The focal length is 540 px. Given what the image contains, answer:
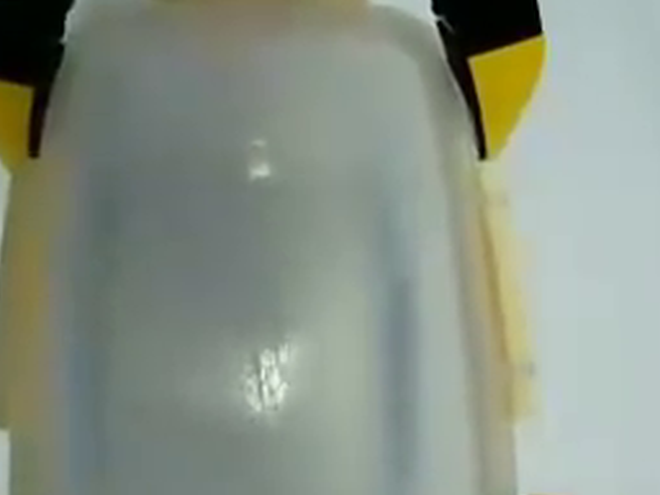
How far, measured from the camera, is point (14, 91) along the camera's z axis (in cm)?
11.4

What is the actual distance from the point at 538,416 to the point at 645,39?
24.2cm

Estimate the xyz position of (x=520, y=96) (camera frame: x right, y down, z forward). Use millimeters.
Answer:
(48, -37, 127)

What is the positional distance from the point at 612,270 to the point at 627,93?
0.11 metres

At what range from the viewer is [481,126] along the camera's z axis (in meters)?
0.13

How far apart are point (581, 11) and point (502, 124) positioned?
206mm

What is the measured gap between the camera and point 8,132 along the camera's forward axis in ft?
0.41

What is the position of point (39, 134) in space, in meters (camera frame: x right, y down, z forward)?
(-0.077, -0.031, 0.129)

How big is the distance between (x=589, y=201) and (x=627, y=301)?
47mm

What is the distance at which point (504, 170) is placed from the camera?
0.718 feet

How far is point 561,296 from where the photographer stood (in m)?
0.20

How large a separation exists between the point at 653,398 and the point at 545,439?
2.37 inches

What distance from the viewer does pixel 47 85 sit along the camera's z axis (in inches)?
4.67

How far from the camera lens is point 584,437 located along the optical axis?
0.18m

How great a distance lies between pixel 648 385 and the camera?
0.20 metres

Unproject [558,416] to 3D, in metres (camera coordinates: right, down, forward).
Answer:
(0.088, 0.063, 0.186)

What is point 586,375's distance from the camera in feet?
0.64
